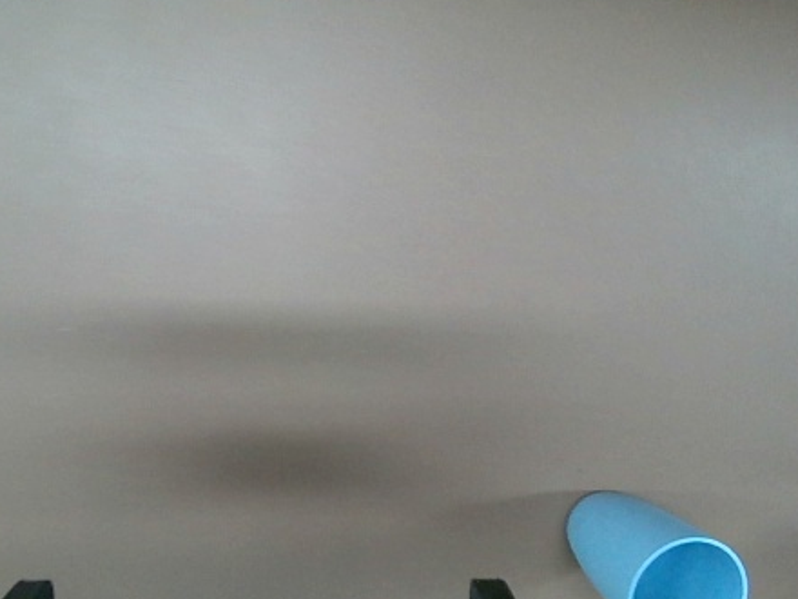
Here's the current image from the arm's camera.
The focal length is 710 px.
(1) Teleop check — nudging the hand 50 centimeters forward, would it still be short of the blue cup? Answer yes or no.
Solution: no
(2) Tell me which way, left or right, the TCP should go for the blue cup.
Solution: Right, that's it.
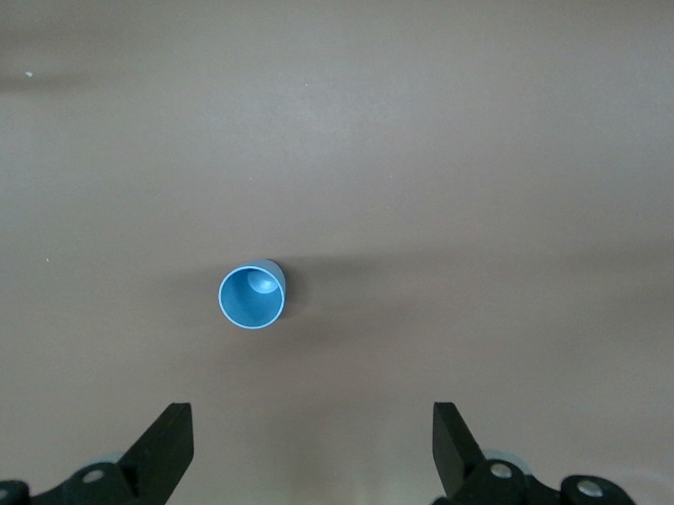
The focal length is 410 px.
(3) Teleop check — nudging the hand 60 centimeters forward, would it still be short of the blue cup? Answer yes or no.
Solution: no
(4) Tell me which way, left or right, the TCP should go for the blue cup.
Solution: Left, that's it.
